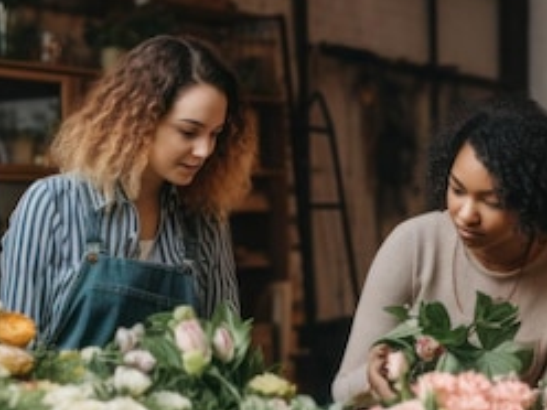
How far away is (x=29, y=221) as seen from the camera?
239 cm

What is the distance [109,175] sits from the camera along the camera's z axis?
7.92 ft

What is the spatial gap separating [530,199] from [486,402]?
86cm

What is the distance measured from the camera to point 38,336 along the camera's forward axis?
2383 millimetres

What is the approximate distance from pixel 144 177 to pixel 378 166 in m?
4.62

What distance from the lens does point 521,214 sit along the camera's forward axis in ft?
6.97

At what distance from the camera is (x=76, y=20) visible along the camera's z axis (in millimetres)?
5398

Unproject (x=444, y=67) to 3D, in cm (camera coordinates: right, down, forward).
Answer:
(104, -84, 749)

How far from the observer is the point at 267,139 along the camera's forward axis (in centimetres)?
588

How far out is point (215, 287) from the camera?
2.54 m

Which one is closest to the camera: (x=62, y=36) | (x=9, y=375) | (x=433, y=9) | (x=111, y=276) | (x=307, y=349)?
(x=9, y=375)

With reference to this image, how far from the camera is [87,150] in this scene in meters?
2.44

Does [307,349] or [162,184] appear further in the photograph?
[307,349]

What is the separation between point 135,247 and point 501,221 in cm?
73

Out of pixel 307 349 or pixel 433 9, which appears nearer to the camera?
pixel 307 349

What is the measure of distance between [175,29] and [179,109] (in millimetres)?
3113

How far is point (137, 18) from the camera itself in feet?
16.8

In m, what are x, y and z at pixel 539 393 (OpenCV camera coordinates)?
(0.35, 0.25, 1.59)

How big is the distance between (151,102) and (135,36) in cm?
272

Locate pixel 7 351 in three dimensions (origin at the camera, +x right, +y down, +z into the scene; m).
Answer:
(-0.34, 0.19, 1.65)

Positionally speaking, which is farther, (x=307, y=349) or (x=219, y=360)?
(x=307, y=349)

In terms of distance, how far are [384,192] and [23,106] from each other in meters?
2.94

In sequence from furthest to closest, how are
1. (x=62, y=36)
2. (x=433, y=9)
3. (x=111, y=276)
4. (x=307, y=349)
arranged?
(x=433, y=9), (x=307, y=349), (x=62, y=36), (x=111, y=276)
